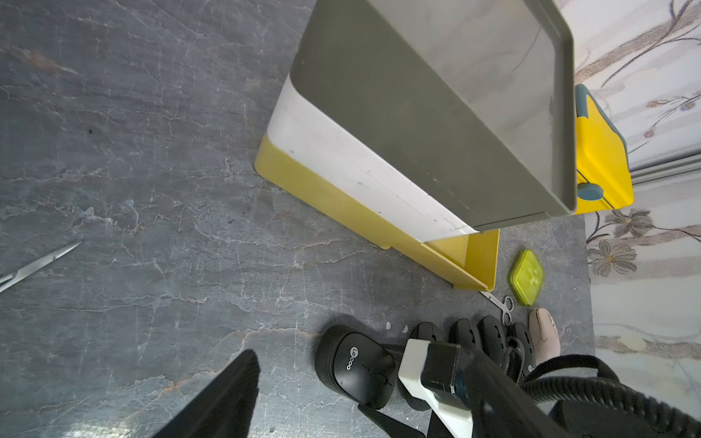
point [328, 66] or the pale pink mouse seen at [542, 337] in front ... Point [328, 66].
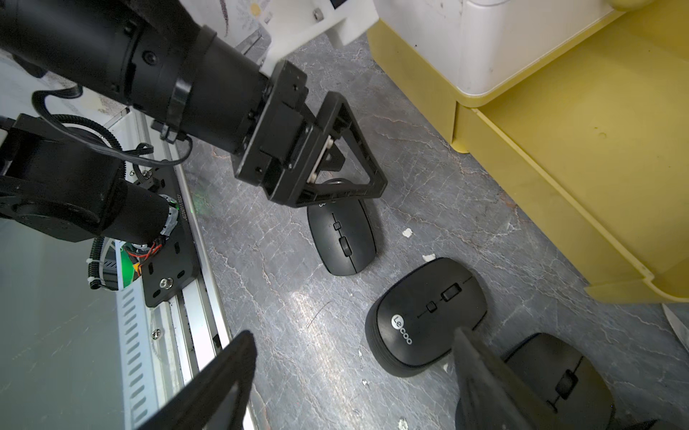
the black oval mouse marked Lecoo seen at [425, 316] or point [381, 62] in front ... The black oval mouse marked Lecoo seen at [425, 316].
